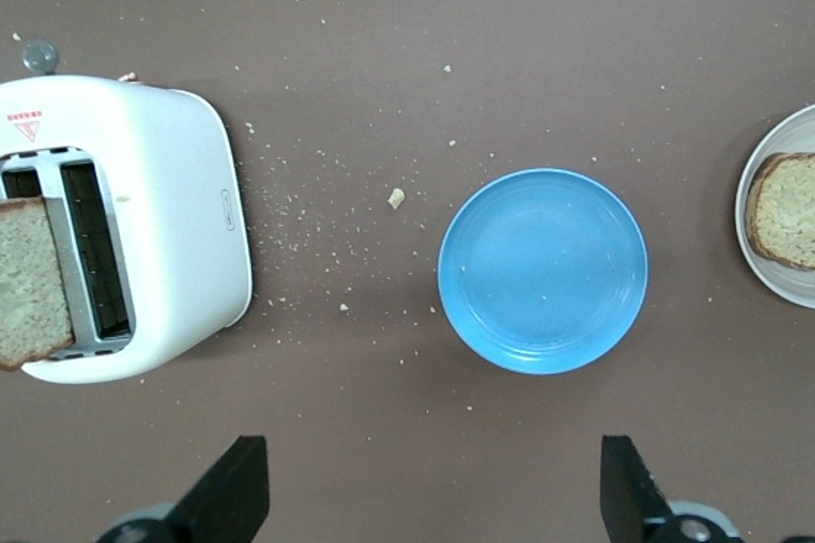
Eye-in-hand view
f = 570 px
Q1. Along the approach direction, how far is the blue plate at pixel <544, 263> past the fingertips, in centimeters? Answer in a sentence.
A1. The forward distance from the fingertips along the gripper's axis to the blue plate at pixel <544, 263> is 38.6 cm.

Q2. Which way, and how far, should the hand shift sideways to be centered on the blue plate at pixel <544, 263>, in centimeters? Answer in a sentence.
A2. For the fingers to line up with the blue plate at pixel <544, 263>, the hand should shift 7.9 cm to the right.

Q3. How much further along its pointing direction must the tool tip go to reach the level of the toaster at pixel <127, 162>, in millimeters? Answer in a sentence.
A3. Along where the gripper points, the separation between its tips and the toaster at pixel <127, 162> is 232 mm.

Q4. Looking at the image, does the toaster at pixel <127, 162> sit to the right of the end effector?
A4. Nope.

